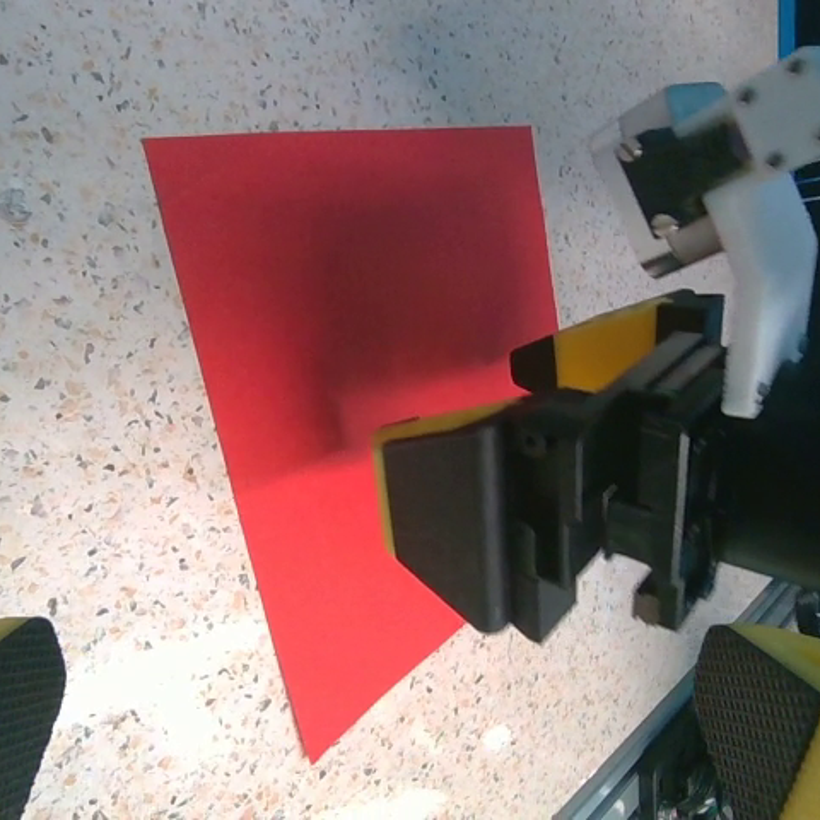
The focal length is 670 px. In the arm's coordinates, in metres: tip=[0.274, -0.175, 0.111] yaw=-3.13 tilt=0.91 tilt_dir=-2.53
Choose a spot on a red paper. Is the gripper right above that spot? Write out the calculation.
Red paper: at (364, 269)
Going straight down, the gripper lands at: (79, 545)
Gap right in the image ≈ 0.097 m
Gap up in the image ≈ 0.082 m
Image right, in the arm's axes = (cos(yaw), sin(yaw)) = (cos(-3.13), sin(-3.13)) = (-1.000, -0.012)
Image up, in the arm's axes = (-sin(yaw), cos(yaw)) = (0.012, -1.000)
Move = gap right × image right + gap up × image up = 0.097 × (-1.000, -0.012) + 0.082 × (0.012, -1.000) = (-0.096, -0.083) m
New position = tip + move = (0.274, -0.175) + (-0.096, -0.083) = (0.178, -0.258) m
Distance to move = √((-0.096)² + (-0.083)²) = 0.127 m
Lined up (within 0.02 m)? 0.127 ≥ 0.02, so no
